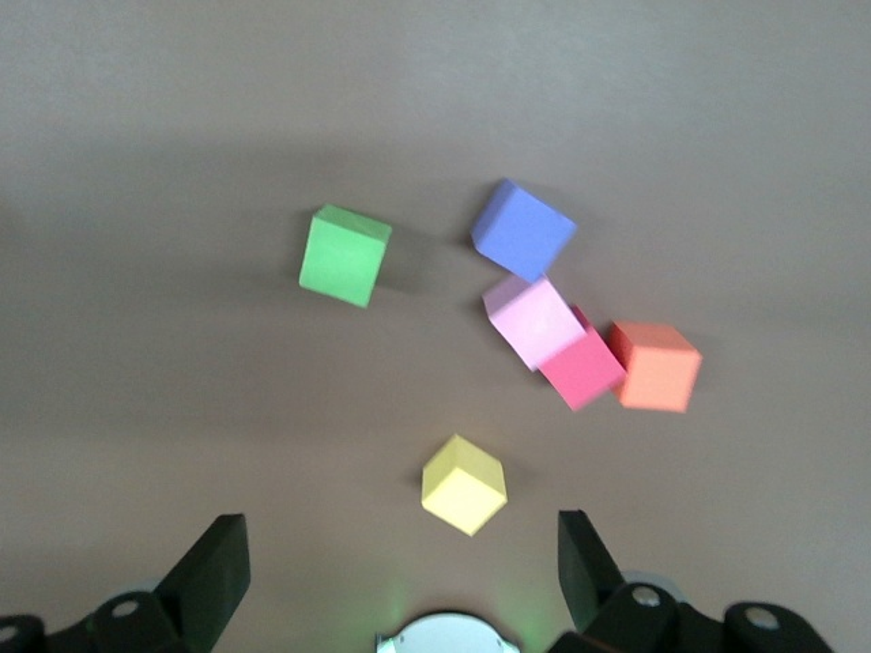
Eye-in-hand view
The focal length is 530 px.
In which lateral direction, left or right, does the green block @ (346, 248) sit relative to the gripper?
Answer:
left
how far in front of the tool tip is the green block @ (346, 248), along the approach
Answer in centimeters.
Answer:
27.5 cm
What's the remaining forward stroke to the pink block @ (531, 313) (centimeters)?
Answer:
29.0 cm
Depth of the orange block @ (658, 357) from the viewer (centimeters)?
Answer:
46.5 cm
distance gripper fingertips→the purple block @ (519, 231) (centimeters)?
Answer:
30.0 cm
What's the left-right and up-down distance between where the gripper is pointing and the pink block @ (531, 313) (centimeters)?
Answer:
9.2 cm to the right, 3.9 cm up
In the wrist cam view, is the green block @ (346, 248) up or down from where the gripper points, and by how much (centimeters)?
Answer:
9.4 cm up
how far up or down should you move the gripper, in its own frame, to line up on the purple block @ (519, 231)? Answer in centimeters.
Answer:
10.6 cm up
